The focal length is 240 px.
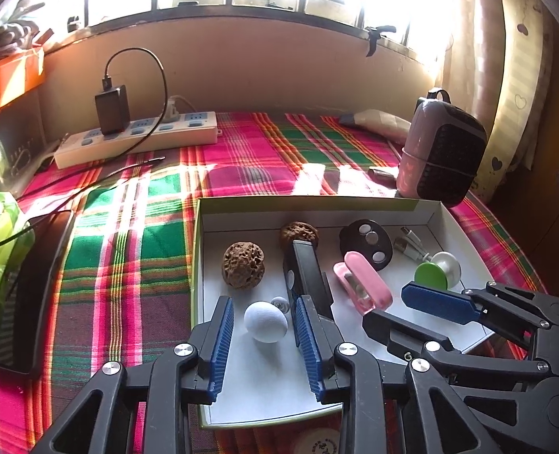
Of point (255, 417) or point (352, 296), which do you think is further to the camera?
point (352, 296)

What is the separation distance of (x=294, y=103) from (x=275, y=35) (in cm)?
15.6

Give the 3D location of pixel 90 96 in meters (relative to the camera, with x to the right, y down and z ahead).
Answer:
(-0.349, -0.257, 0.310)

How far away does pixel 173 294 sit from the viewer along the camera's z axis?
0.15 meters

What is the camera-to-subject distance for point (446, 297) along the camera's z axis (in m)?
0.12

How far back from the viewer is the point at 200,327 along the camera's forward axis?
89 mm

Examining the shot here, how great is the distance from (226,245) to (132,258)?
0.08 metres

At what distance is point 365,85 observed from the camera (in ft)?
1.54

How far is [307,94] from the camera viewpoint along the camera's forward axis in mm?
460

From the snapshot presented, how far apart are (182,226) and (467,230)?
0.35 meters

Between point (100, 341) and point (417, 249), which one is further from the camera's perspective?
point (417, 249)

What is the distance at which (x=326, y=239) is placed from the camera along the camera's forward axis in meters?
0.20

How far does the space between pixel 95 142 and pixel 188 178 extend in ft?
0.56

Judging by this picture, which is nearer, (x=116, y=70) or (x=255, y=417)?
(x=255, y=417)

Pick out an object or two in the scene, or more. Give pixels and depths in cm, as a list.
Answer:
- pink stapler (363,286): 14.8 cm
- black oval remote (365,242): 18.1 cm
- white power strip (137,139): 26.9 cm
- white egg-shaped ball (266,322): 12.4 cm
- black trimmer (306,272): 14.4 cm
- shallow white box (251,377): 11.8 cm

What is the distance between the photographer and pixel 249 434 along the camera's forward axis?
0.09 metres

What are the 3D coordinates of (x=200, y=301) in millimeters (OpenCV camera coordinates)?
(-47, 44, 137)

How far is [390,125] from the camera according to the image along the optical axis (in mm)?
405
